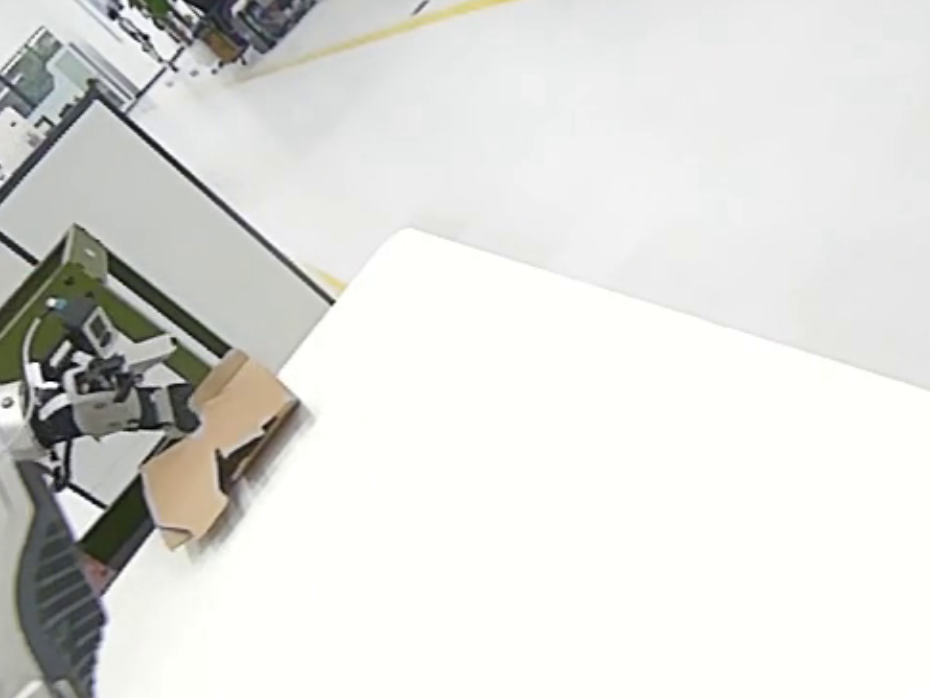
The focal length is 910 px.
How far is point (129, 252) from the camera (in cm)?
161.2
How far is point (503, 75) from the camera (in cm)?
279.4
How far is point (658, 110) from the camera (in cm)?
206.0
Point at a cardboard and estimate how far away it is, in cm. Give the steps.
Location: (238, 403)
Opposite edges: (158, 531), (265, 367)
Apparent size = sqrt((265 - 158)**2 + (531 - 367)**2) = 196 px
Actual size ~ 16.1 cm
Distance = focal length * actual size / apparent size = 910 * 16.1 / 196 = 74.8 cm
